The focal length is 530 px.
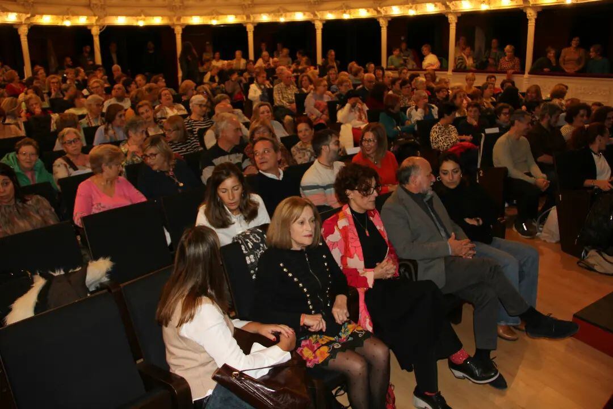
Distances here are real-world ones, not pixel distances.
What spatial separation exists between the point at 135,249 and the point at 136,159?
160cm

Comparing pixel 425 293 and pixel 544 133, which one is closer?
pixel 425 293

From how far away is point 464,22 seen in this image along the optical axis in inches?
595

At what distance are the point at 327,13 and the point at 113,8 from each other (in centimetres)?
605

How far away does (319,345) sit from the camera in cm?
251

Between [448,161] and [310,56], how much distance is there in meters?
15.7

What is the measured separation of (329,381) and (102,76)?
10.7 m

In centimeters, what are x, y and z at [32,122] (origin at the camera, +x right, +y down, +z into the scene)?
(-357, -107, 697)

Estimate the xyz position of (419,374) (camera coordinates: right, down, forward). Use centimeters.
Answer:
(59, 89, 281)

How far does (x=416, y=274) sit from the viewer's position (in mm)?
3238

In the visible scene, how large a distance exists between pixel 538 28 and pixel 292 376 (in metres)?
14.4

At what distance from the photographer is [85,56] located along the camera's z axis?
1462cm

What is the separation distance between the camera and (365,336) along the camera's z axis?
260cm

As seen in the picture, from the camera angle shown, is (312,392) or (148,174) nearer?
(312,392)

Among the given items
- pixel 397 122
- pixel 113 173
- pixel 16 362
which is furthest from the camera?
pixel 397 122

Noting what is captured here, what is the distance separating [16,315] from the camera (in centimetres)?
228

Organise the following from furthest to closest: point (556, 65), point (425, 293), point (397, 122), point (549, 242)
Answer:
point (556, 65), point (397, 122), point (549, 242), point (425, 293)

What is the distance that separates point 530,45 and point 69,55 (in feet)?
41.6

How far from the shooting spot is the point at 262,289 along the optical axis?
2580 mm

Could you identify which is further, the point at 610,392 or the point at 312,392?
the point at 610,392

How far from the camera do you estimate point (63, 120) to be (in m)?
5.60

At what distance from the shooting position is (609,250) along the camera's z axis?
460 cm

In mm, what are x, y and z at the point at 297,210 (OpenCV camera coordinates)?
(-43, 29, 2633)
